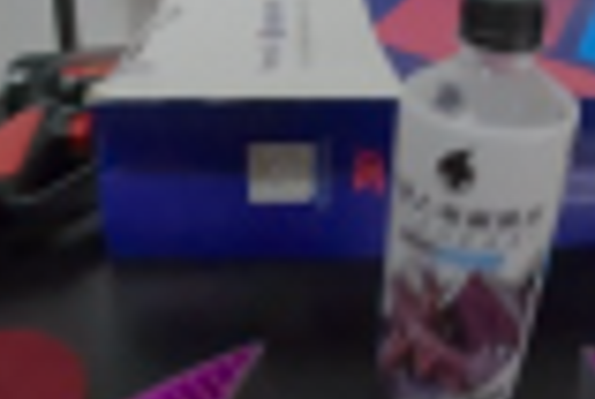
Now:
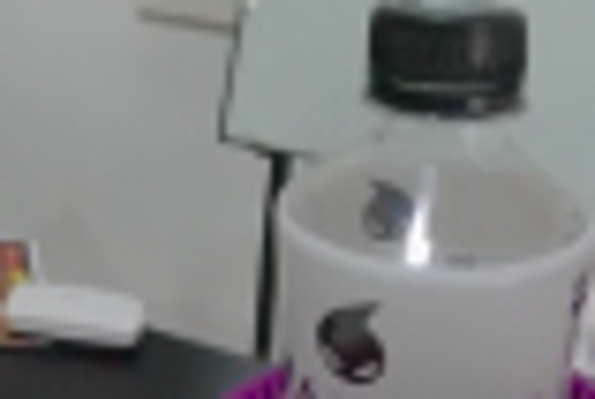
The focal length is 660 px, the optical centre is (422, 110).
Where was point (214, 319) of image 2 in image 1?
hidden
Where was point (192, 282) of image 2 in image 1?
hidden
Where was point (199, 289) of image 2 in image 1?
hidden
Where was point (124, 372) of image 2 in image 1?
out of view
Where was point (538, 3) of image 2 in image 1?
out of view
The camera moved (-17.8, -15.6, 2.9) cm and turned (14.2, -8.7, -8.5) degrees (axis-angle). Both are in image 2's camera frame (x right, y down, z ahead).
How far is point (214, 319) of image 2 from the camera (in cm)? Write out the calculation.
Match in image 1: hidden, so can't triangulate
Depth by eye: about 138.9 cm
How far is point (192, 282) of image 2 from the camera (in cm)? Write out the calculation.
Match in image 1: hidden, so can't triangulate
Depth by eye: about 137.4 cm
